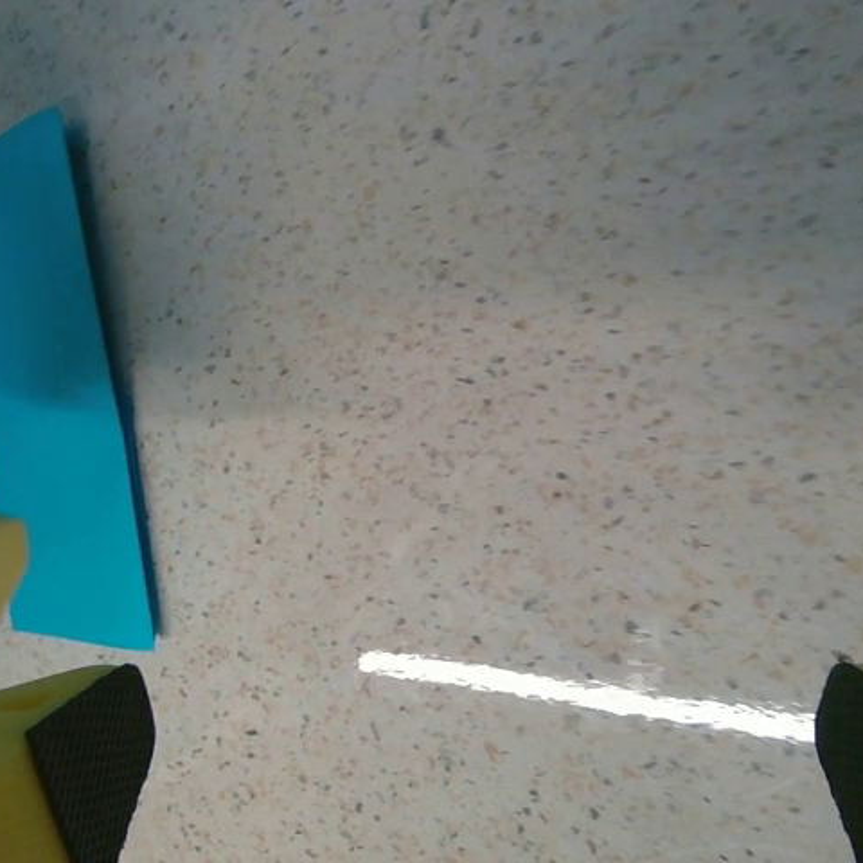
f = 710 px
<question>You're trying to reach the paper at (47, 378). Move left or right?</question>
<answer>Left</answer>
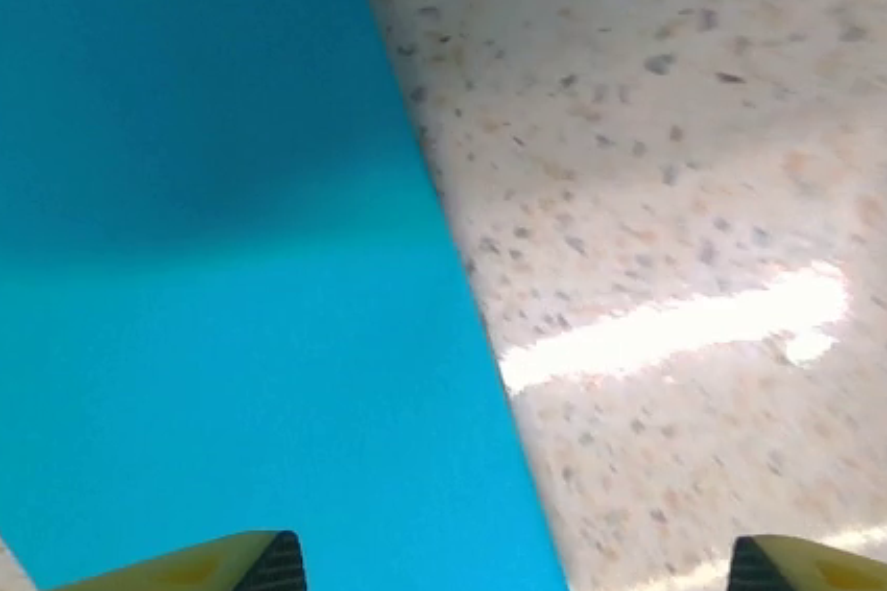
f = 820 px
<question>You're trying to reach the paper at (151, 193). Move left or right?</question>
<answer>Left</answer>
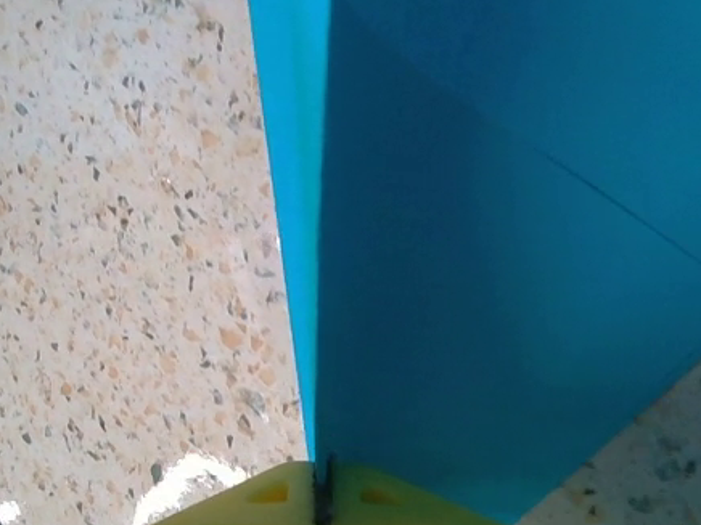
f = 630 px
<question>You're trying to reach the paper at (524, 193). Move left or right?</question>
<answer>Right</answer>
